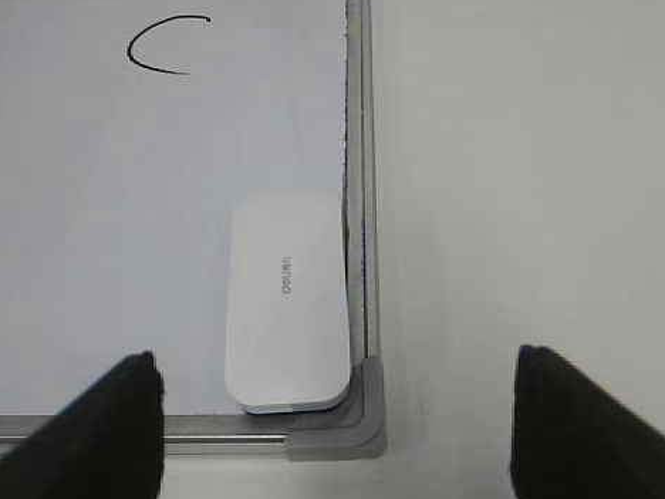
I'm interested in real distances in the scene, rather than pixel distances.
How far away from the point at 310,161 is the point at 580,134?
0.592 feet

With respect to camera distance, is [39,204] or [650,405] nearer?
[650,405]

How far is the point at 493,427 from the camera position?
34.7 centimetres

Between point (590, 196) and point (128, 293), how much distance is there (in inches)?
11.16

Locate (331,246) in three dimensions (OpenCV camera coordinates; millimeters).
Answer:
(0, -2, 397)

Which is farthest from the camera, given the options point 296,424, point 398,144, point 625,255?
point 398,144

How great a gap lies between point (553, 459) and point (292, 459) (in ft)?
0.838

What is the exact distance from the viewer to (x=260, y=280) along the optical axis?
1.282 ft

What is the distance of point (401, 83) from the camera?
505 mm

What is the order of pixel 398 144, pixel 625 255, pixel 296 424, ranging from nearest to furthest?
pixel 296 424
pixel 625 255
pixel 398 144

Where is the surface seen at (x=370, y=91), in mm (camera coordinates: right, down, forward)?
(27, -112, 493)

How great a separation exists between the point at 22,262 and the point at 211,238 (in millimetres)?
112

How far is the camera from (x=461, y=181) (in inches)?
17.54

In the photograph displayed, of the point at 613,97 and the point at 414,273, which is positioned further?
the point at 613,97

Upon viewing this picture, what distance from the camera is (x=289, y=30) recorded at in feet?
1.771

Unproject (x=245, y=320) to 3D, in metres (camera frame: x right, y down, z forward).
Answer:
(-0.047, 0.038, 0.372)

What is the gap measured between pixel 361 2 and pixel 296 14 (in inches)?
2.11

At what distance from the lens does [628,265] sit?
1.310ft

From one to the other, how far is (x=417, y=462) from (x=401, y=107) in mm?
253

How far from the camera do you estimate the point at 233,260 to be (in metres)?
0.399

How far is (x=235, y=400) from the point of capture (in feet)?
1.164

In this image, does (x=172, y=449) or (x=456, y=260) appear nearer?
(x=172, y=449)

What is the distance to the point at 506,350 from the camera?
37.1 cm
